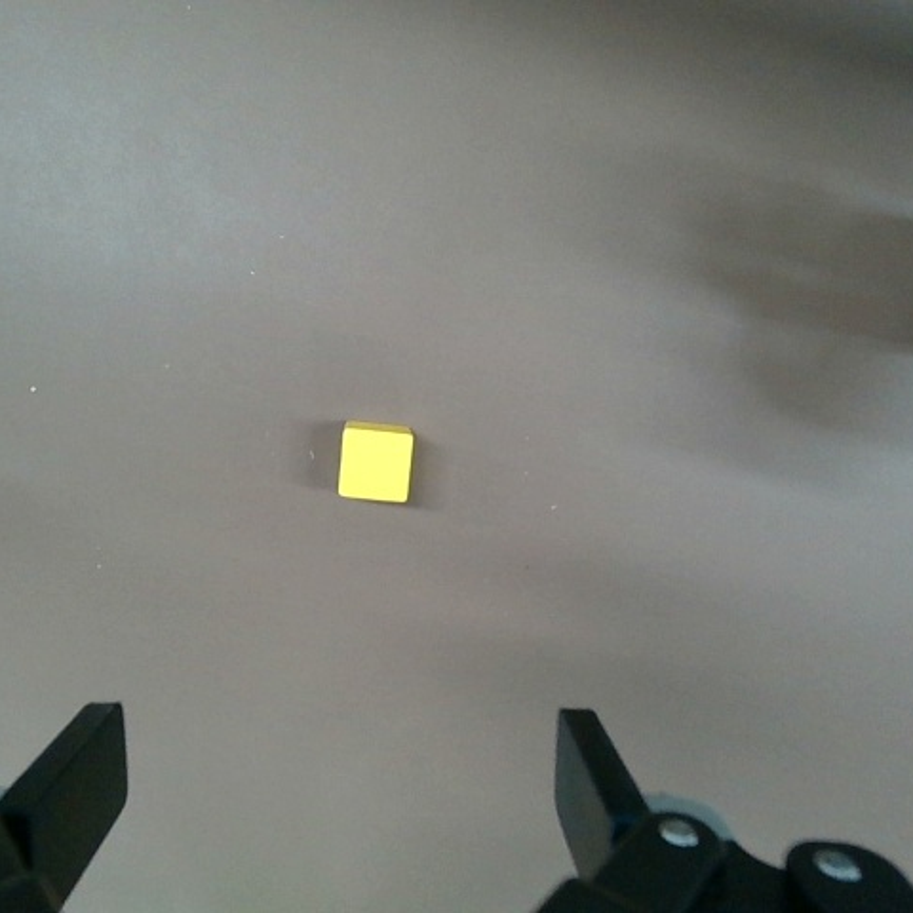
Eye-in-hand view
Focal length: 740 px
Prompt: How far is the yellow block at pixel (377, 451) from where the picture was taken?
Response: 51.8 centimeters.

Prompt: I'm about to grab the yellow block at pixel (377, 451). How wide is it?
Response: 4.9 centimeters.

